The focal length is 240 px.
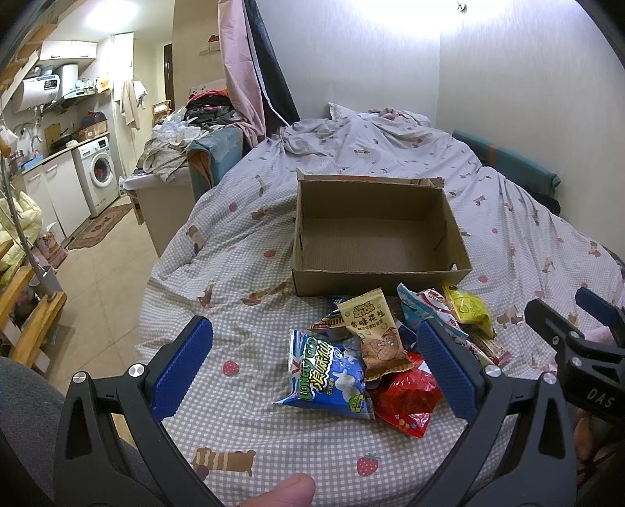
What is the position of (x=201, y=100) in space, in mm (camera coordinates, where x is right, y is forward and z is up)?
(-529, 881, 707)

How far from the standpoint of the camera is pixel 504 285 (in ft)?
1.231

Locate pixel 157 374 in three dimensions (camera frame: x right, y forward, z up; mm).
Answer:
(-55, 62, -43)

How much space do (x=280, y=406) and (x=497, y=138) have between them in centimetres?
164.7

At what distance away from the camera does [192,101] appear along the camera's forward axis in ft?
2.835

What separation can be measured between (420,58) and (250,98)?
1342 millimetres

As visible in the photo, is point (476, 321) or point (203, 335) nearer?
point (203, 335)

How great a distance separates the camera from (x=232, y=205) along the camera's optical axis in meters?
0.554

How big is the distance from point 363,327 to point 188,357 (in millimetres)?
212

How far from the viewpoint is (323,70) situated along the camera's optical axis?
4.455 ft

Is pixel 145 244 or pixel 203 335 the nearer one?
pixel 203 335

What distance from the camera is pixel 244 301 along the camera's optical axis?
368 millimetres

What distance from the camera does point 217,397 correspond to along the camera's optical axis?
0.231 metres

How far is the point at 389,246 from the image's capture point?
0.454m

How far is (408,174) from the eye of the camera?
2.782 feet

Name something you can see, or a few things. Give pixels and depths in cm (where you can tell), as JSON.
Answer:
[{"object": "washing machine", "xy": [100, 172]}, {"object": "empty open cardboard box", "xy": [375, 242], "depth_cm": 46.0}, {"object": "tan peanut packet", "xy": [375, 335], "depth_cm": 24.9}, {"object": "tiled floor", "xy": [109, 265], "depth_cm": 122.1}, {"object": "yellow packet", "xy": [467, 310], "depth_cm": 28.8}, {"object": "red packet", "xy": [406, 394], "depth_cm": 20.3}]

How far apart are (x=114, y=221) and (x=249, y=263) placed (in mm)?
2153

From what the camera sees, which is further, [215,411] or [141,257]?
[141,257]
